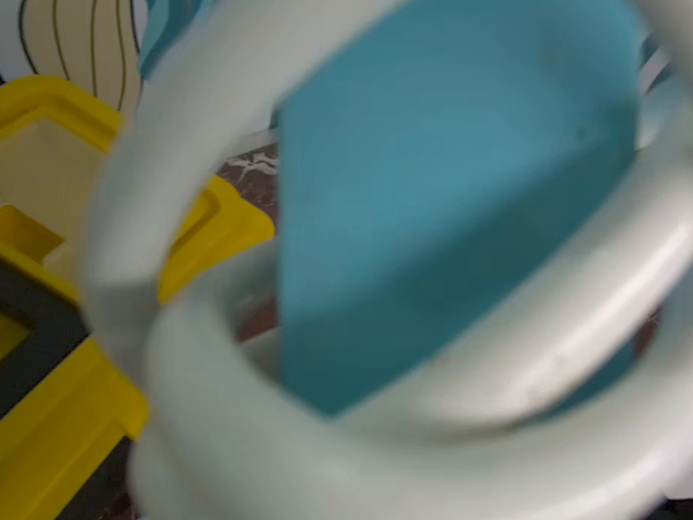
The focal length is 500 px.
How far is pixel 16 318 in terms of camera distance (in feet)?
0.871

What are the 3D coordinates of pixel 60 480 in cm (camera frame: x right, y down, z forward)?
(-12.2, 9.1, 24.8)

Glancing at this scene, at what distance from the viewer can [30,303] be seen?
0.870 ft

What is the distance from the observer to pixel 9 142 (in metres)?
0.308

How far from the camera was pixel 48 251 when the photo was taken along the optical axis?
280mm

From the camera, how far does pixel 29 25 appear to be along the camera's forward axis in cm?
41.2

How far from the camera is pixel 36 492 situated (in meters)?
0.242

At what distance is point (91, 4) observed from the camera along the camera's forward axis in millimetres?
425

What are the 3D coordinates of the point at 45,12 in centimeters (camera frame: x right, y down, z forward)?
(-20.8, -16.6, 41.1)

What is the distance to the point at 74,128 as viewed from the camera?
323 mm

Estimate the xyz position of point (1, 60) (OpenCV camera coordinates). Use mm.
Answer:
(-241, -134, 418)

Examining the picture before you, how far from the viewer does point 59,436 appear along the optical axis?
245mm
